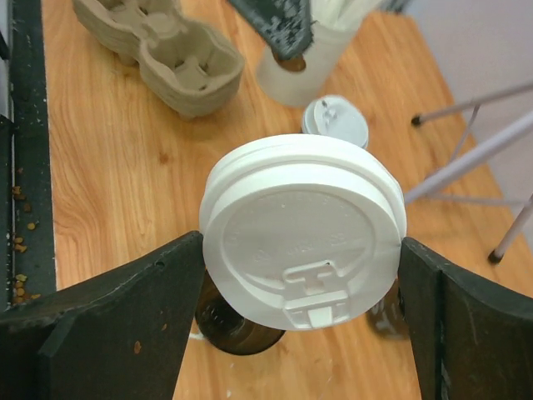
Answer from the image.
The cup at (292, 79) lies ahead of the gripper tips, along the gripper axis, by 37.2 centimetres.
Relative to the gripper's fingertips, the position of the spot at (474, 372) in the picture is lower.
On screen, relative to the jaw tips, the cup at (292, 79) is higher.
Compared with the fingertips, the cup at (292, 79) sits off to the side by 2.7 centimetres to the left.
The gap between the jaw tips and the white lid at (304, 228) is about 2.1 centimetres.
